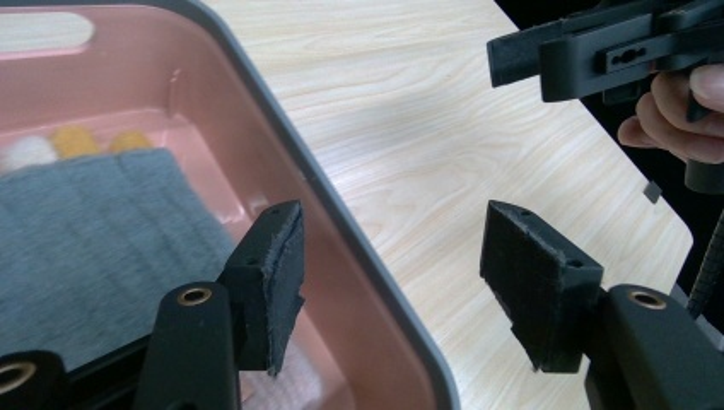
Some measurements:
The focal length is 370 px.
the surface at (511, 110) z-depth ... 461 millimeters
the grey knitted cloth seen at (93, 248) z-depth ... 145 millimeters
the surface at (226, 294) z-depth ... 66 millimeters
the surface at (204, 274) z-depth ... 152 millimeters
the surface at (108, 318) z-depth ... 128 millimeters
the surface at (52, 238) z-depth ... 144 millimeters
